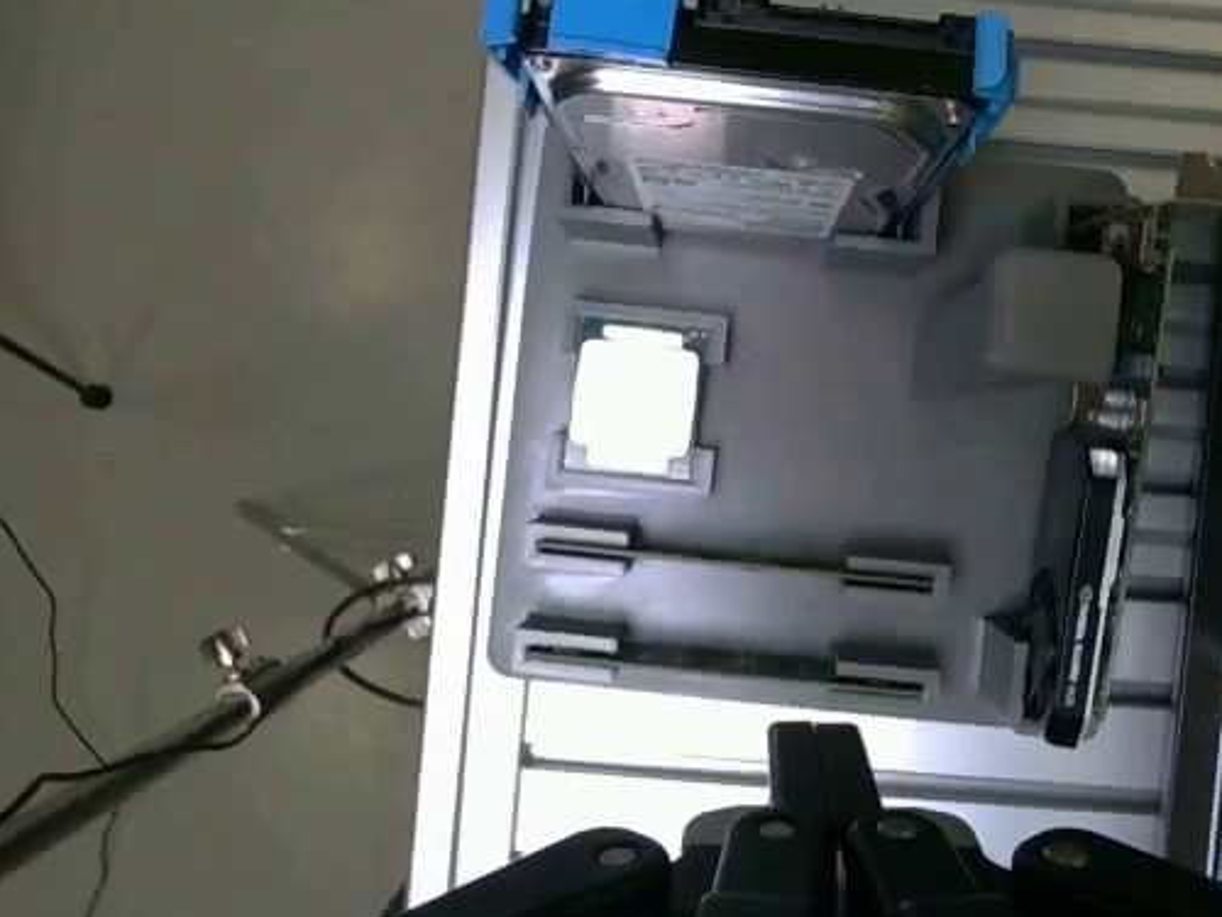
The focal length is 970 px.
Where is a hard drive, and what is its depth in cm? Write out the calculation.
Position in the image: (736, 113)
Endpoints: (519, 80), (982, 141)
Span in pixels = sqrt((982 - 519)^2 + (141 - 80)^2) = 467 px
Actual span ≈ 10.9 cm
Depth = focal length * actual span / span in pixels = 970 * 10.9 / 467 = 22.6 cm
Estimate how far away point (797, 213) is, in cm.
29.9
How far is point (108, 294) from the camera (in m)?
1.231
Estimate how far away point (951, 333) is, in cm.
28.1
